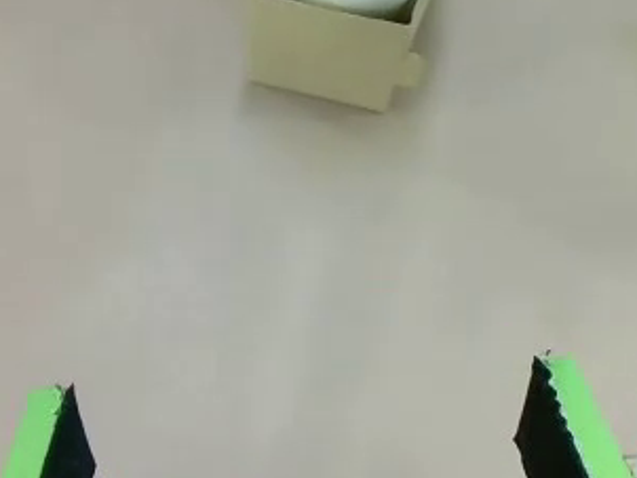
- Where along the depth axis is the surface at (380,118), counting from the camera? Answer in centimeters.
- about 44 cm
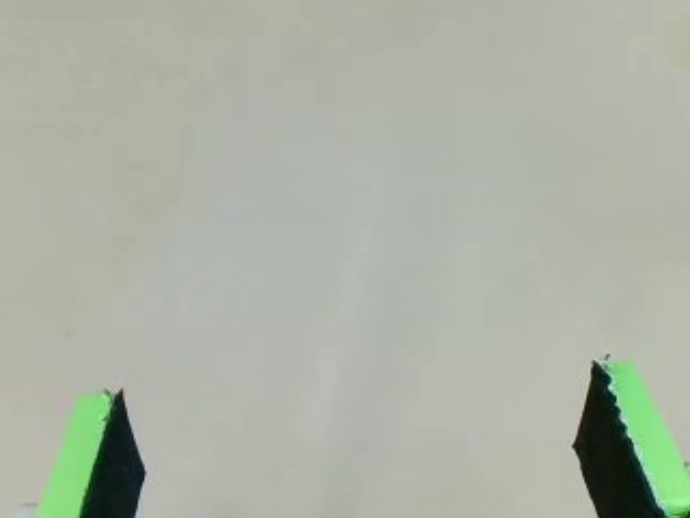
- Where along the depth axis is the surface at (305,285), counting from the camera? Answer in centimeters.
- about 41 cm
